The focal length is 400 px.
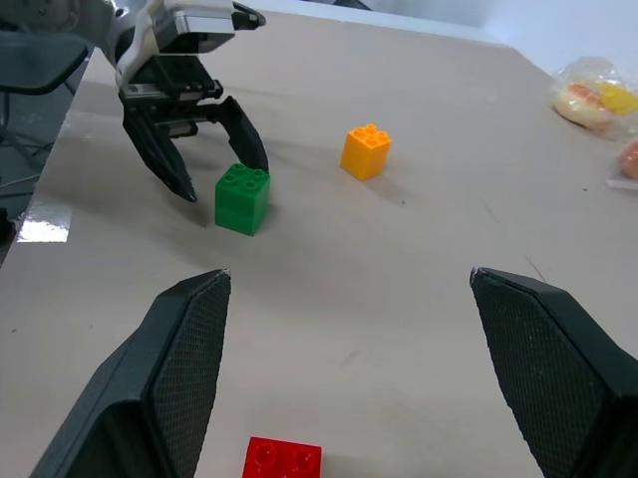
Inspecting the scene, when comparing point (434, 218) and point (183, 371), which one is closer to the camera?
point (183, 371)

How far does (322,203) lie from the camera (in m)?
0.325

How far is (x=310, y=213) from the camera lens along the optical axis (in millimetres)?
314

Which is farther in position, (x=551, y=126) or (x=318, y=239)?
(x=551, y=126)

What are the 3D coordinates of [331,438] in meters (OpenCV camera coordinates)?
(0.008, 0.098, 0.193)

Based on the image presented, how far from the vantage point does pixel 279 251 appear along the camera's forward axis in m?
0.277

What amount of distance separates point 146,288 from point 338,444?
13.9 centimetres

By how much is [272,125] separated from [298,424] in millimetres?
291

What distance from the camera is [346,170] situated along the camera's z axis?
0.368 metres

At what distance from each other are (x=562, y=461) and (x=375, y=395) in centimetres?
15.4

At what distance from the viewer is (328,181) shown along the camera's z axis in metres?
0.350

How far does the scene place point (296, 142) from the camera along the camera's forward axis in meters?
0.387

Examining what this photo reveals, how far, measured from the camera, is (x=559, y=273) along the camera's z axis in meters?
0.321

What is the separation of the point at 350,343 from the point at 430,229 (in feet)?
0.458

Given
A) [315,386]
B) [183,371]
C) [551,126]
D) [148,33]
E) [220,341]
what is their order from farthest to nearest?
[551,126] > [148,33] > [315,386] > [220,341] > [183,371]

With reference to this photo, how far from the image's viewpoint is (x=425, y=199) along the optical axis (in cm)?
36.1

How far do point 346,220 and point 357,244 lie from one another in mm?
27

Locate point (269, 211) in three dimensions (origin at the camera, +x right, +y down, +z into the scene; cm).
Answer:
(-3.4, -2.0, 30.6)

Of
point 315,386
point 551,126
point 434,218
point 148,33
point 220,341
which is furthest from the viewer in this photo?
point 551,126

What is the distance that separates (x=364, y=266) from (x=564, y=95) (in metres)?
0.529

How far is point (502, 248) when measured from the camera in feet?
1.085

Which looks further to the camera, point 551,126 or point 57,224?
point 551,126

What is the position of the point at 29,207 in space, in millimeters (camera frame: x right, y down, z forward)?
(-194, -21, 269)
